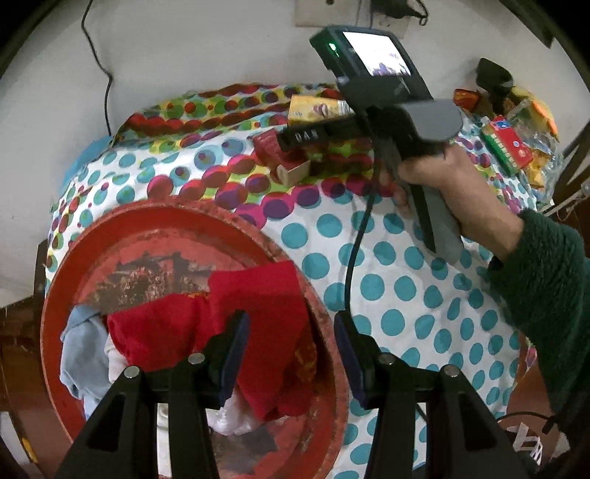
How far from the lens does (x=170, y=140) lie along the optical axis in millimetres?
246

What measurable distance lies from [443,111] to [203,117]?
293mm

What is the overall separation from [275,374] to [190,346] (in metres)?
0.058

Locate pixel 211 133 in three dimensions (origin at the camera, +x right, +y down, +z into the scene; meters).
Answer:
(-0.102, -0.156, 0.248)

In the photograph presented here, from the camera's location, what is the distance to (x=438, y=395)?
56 mm

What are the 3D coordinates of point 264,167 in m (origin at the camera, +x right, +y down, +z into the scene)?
(-0.029, -0.094, 0.232)

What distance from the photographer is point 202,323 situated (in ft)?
0.445

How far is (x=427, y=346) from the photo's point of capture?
17.4 cm

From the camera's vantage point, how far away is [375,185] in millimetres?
224

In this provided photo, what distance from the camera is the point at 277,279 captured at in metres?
0.139

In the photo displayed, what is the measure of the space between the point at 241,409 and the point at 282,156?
221mm

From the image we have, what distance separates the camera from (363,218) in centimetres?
21.1

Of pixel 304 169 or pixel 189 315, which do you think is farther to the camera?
pixel 304 169

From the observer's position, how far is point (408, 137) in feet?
0.374

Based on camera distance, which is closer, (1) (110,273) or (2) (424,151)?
(2) (424,151)

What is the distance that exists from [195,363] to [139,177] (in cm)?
23.6

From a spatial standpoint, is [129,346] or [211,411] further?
[211,411]

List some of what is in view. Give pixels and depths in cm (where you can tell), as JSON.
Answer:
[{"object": "red tray", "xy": [55, 295]}, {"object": "red cloth", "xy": [258, 295], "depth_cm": 13.2}, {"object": "packets", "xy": [509, 147]}]
